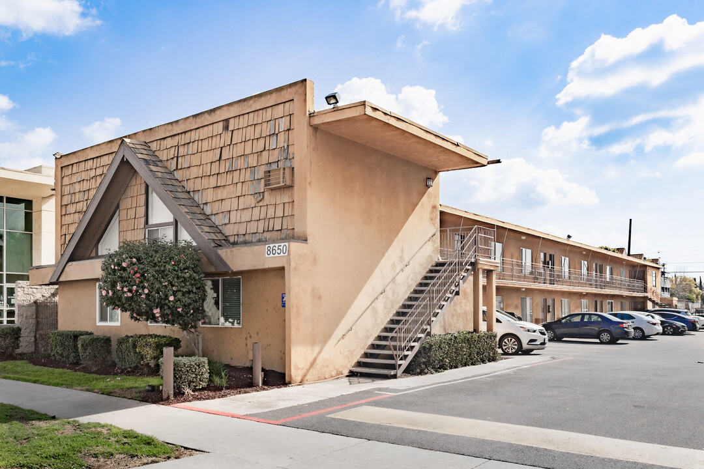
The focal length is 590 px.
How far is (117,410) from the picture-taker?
33.4 ft

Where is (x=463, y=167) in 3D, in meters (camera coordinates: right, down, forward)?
(3.32, -2.02, 17.61)

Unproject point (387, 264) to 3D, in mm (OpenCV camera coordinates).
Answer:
(952, 795, 15797)

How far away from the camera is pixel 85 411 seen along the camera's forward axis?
1009cm

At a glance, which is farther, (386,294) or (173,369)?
(386,294)

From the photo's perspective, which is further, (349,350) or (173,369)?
(349,350)

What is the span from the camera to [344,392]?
11.7m

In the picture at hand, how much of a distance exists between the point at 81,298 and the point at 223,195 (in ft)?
22.9

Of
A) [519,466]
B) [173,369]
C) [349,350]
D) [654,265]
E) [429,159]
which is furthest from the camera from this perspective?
[654,265]

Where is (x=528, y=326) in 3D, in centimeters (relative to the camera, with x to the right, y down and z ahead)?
(614, 320, 2044)

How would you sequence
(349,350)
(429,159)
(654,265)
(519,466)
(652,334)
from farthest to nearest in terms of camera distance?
(654,265) → (652,334) → (429,159) → (349,350) → (519,466)

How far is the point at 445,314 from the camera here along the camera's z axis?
17406 millimetres

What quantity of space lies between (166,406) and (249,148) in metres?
6.59

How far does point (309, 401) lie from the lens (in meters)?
10.7

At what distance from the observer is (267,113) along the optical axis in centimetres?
1423

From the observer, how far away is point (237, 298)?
14.4 m

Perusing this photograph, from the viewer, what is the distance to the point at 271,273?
13.6 metres

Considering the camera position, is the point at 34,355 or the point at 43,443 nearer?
the point at 43,443

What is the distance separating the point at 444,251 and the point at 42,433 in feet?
65.3

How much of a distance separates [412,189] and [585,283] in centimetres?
2962

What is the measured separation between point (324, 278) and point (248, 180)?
3.15 m

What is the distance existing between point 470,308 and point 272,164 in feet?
26.9

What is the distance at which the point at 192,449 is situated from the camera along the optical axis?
7.57 m
